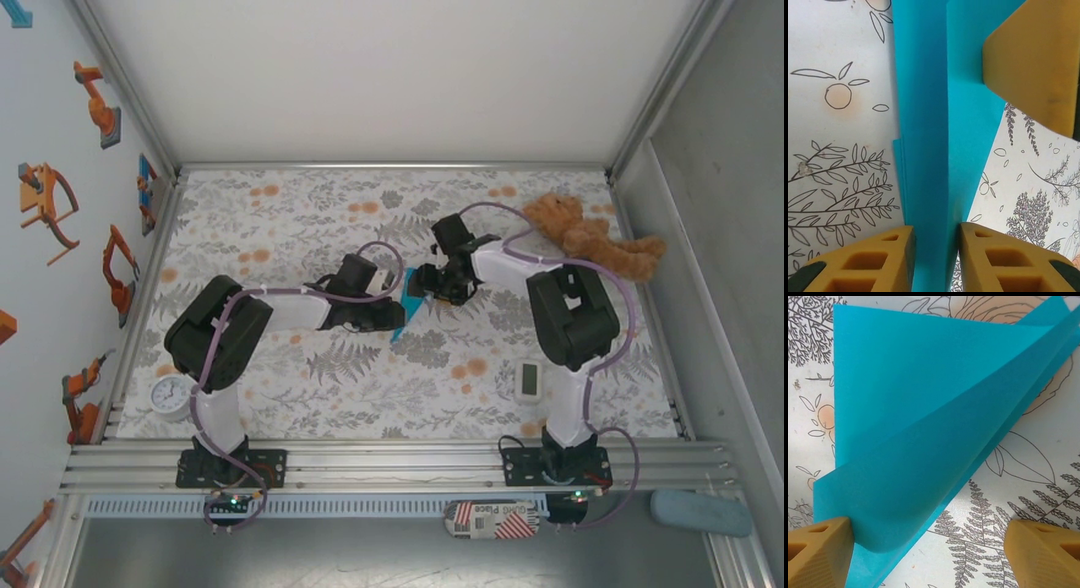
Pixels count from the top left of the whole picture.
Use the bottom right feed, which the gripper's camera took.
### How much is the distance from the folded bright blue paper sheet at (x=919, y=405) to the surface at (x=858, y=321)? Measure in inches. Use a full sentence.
From the folded bright blue paper sheet at (x=919, y=405) to the surface at (x=858, y=321) it is 1.5 in.

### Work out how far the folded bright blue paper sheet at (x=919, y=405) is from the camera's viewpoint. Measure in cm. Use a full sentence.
The folded bright blue paper sheet at (x=919, y=405) appears at a camera distance of 8.6 cm.

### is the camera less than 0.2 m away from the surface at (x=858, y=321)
yes

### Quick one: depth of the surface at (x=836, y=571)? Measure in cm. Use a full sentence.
From the lens, the surface at (x=836, y=571) is about 8.0 cm away.

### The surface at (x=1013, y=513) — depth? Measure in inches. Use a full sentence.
The camera is separated from the surface at (x=1013, y=513) by 3.5 in.

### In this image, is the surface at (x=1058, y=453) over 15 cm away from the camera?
no

